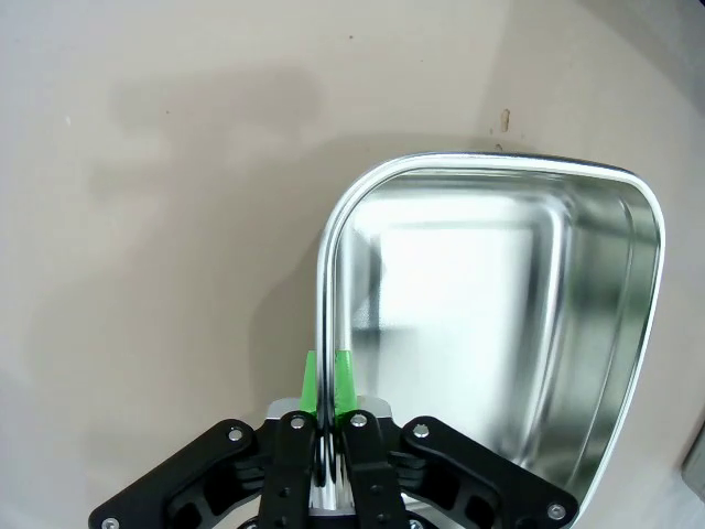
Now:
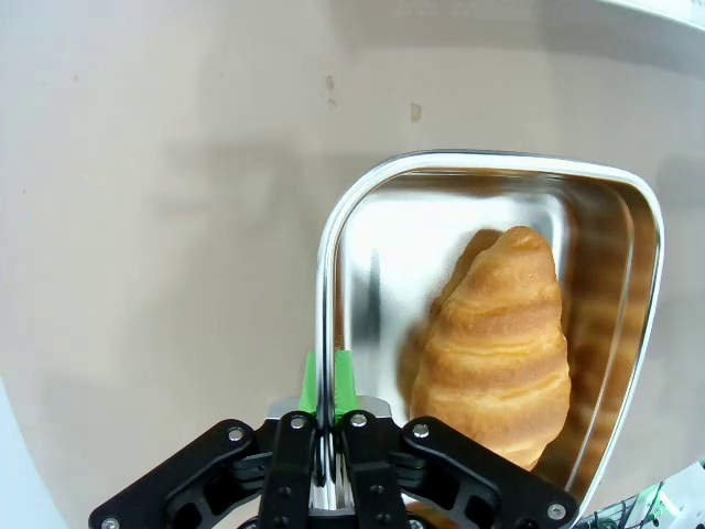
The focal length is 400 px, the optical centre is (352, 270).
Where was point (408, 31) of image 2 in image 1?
[607, 95]
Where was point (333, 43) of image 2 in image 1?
[524, 66]
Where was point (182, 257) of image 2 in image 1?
[194, 306]
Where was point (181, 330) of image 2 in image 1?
[164, 405]
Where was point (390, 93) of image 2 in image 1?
hidden
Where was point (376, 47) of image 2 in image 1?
[570, 99]
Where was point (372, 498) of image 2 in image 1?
on the gripper
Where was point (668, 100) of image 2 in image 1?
out of view
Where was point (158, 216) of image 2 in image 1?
[170, 229]
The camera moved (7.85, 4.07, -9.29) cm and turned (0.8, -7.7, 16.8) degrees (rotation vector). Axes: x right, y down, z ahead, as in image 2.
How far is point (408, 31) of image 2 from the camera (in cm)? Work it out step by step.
In image 1: (607, 95)
Lens distortion: too large to triangulate
Estimated depth ≈ 23.5 cm
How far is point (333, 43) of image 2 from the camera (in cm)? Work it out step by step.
In image 1: (524, 66)
Lens distortion: too large to triangulate
Estimated depth ≈ 23.3 cm
